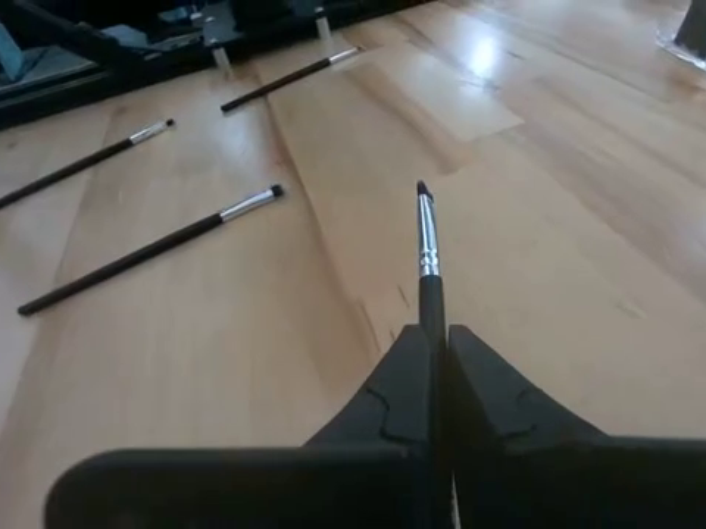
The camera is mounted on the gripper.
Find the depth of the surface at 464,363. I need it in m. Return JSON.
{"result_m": 0.083}
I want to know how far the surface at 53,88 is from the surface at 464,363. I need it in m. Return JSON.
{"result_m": 0.543}
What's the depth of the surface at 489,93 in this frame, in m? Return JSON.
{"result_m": 0.312}
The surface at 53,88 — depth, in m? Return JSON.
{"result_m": 0.485}
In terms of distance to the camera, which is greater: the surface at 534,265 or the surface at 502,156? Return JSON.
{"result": "surface at 502,156"}
